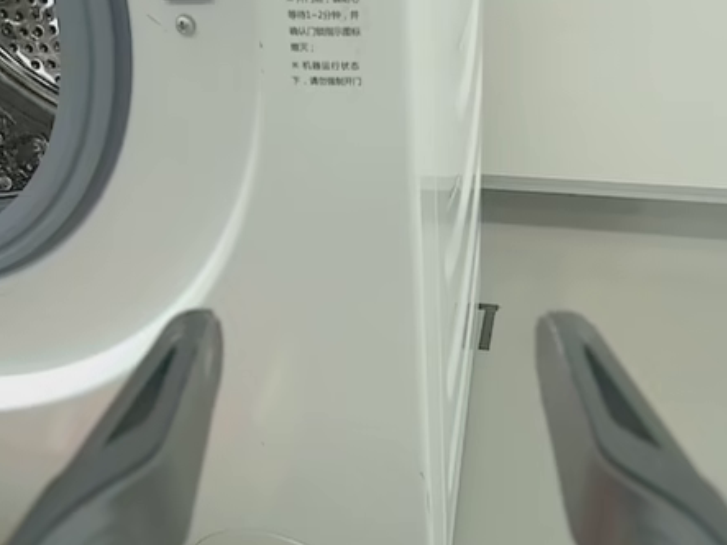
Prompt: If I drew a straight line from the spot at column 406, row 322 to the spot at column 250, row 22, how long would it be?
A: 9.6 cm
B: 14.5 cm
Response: B

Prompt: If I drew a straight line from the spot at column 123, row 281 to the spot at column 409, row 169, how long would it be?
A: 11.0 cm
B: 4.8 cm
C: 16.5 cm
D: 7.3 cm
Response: C

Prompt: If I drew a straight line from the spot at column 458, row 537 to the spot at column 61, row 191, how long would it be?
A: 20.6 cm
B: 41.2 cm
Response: B

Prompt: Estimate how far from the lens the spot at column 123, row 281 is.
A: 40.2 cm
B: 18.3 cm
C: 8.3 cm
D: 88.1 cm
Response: A

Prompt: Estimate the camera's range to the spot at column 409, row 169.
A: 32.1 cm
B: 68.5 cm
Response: A

